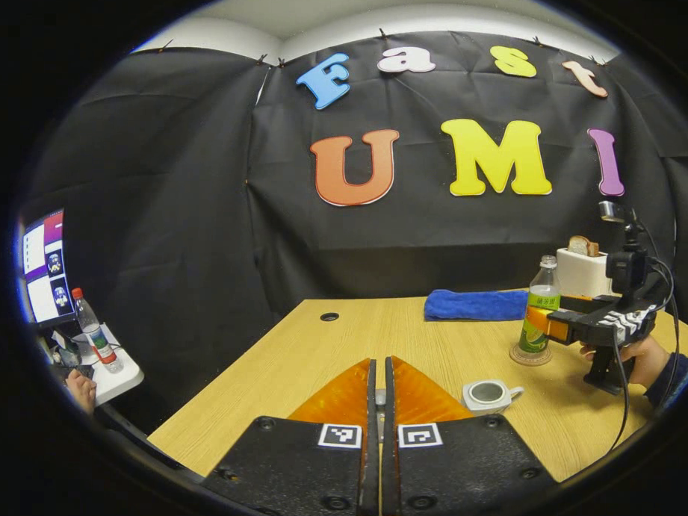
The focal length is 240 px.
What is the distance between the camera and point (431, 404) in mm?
81

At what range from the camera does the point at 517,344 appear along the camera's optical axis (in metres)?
0.349

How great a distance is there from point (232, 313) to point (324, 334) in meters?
0.404

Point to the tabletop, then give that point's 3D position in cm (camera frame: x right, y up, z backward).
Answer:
[349, 348], at (0.6, -21.2, -46.3)

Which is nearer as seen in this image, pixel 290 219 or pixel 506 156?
pixel 506 156

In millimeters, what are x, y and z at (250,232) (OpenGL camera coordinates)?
(-347, 105, -833)

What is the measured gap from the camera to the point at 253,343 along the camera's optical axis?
79.6cm

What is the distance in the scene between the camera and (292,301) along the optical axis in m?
0.864

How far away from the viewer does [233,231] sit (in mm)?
773

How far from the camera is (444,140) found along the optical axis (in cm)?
61.0

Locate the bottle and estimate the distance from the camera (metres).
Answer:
(543,300), 0.270 metres

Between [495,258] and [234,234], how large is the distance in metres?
0.852

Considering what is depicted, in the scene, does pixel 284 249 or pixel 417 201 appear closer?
pixel 417 201

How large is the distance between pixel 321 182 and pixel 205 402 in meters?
0.759

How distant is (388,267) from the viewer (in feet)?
2.335

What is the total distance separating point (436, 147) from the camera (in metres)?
0.626

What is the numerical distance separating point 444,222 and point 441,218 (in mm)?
14

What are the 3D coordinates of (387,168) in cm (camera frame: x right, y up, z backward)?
(12.8, 32.1, -69.4)

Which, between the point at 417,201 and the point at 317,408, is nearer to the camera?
the point at 317,408
